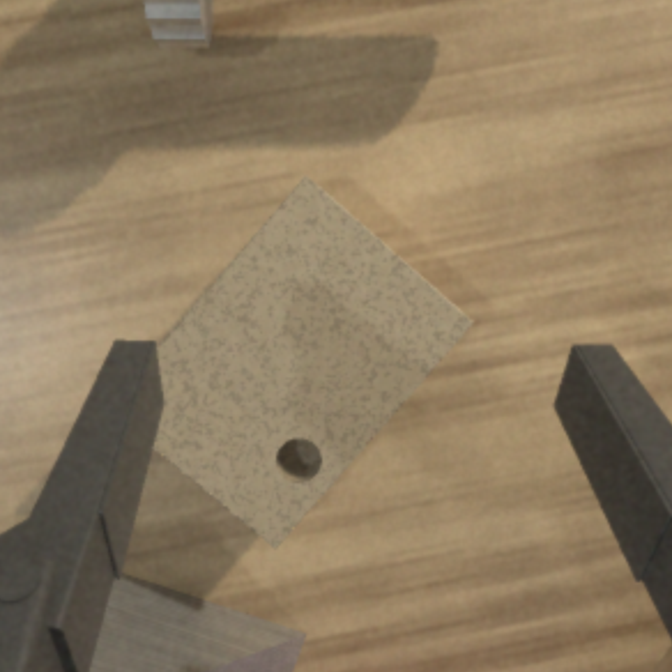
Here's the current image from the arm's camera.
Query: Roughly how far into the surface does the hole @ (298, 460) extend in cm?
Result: Approximately 1 centimeter
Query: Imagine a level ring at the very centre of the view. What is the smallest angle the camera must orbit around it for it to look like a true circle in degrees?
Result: Approximately 8 degrees
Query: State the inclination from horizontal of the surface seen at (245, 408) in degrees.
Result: Approximately 0 degrees
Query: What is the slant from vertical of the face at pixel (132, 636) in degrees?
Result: Approximately 0 degrees
